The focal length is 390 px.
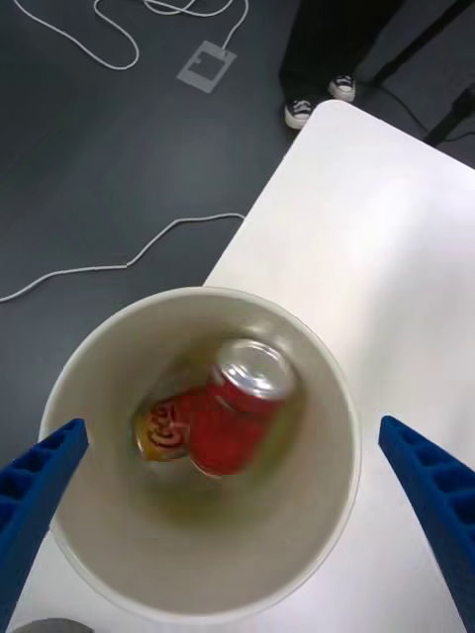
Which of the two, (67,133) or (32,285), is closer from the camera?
(32,285)

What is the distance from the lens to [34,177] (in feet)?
4.637

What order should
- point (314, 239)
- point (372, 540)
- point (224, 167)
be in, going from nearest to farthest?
point (372, 540), point (314, 239), point (224, 167)

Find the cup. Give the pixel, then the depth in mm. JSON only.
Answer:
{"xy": [327, 396], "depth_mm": 298}

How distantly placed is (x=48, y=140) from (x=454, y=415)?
1.590 m

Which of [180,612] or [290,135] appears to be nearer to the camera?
[180,612]

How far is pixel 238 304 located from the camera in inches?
10.89

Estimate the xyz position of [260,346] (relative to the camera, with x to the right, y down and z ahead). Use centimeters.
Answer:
(2.2, 2.5, 34.5)

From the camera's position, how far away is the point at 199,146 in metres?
1.481

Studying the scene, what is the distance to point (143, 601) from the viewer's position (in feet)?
0.752

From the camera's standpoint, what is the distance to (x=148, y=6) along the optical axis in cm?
164.8

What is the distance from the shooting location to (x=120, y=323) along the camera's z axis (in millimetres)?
267

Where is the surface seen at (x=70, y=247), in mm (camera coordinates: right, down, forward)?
(-575, -247, 1348)

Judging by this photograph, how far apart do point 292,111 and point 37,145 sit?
3.184 ft

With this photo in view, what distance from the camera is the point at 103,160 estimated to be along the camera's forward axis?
1444 mm

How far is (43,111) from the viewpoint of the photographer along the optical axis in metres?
1.491

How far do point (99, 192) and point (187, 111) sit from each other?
0.484 meters

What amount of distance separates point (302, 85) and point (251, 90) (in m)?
0.203

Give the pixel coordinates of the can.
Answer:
(229,415)
